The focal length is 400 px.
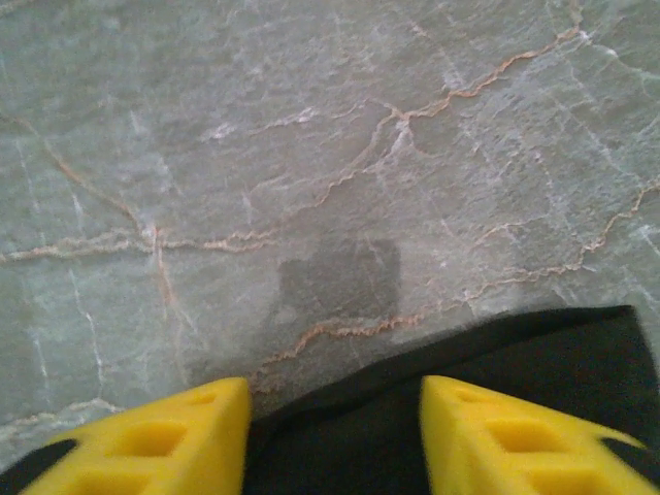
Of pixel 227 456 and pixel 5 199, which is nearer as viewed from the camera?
pixel 227 456

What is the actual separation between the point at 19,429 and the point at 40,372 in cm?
1.4

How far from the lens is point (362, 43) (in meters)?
0.104

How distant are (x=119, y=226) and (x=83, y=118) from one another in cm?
3.0

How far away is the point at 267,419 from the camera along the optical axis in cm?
9.5

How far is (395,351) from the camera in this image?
0.317ft

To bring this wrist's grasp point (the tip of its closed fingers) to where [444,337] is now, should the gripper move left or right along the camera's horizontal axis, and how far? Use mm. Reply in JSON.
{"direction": "right", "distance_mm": 26}

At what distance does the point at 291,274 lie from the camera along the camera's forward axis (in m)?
0.098

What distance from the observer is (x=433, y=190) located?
0.100m

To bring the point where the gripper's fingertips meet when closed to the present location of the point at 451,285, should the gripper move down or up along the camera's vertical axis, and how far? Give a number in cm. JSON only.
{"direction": "up", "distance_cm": 2.5}

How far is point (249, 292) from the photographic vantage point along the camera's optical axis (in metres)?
0.098

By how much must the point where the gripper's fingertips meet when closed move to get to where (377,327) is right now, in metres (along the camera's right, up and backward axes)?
(0.010, 0.015, -0.004)

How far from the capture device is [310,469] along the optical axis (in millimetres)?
90

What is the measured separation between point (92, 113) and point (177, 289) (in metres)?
0.051

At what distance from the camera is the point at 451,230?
99mm

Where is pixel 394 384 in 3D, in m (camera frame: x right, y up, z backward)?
(0.014, -0.033, -0.095)

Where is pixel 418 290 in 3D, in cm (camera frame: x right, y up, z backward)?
(2.0, -1.1, -9.8)

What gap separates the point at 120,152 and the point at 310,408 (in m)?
0.079

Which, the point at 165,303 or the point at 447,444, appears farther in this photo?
the point at 165,303

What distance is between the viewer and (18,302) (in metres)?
0.098

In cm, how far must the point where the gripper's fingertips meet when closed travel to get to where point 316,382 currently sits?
0.6

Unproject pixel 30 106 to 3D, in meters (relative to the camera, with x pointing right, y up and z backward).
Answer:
(-0.078, 0.035, -0.103)

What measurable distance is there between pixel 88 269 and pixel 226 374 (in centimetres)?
4.3

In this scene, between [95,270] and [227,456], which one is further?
[95,270]
